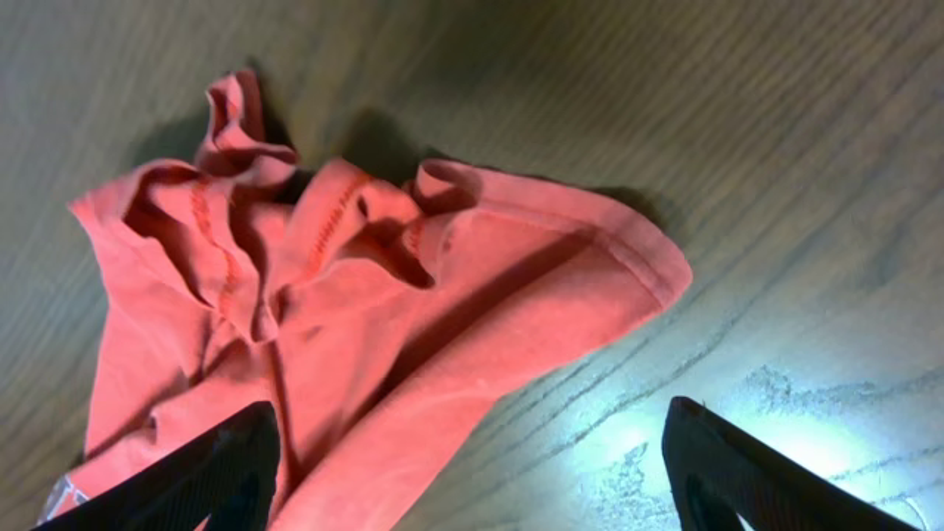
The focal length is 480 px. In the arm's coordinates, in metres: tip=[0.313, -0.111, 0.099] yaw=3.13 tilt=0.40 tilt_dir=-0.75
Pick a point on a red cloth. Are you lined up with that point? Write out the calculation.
Red cloth: pixel (369, 304)
Going straight down, the gripper lands at: (543, 315)
Offset right in the image ≈ -0.080 m
Offset up in the image ≈ -0.004 m
Image right, in the arm's axes = (cos(yaw), sin(yaw)) = (cos(3.13), sin(3.13)) = (-1.000, 0.012)
Image up, in the arm's axes = (-sin(yaw), cos(yaw)) = (-0.012, -1.000)
Move = offset right * image right + offset up * image up = -0.080 * (-1.000, 0.012) + (-0.004) * (-0.012, -1.000) = (0.080, 0.003) m
New position = tip + move = (0.313, -0.111) + (0.080, 0.003) = (0.393, -0.108) m
Distance to move = sqrt(0.080^2 + 0.003^2) = 0.080 m
Lined up (within 0.02 m)? 0.080 >= 0.02, so no
